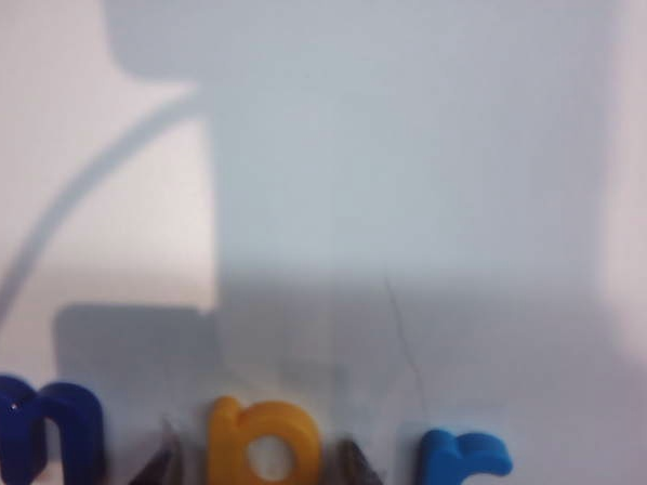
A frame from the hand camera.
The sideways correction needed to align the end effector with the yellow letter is 6 millimeters to the left.
